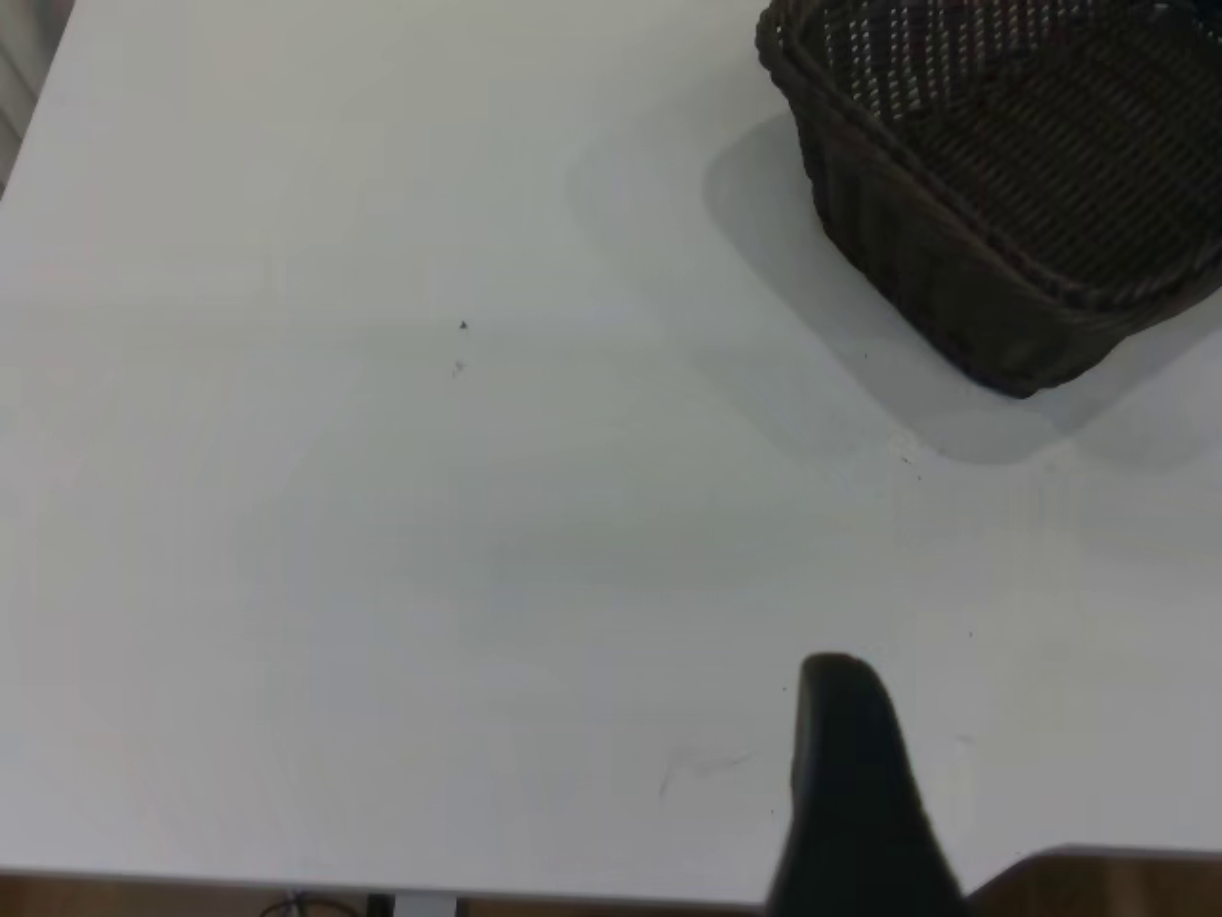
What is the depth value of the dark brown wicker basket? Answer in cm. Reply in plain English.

Depth: 52.9 cm.

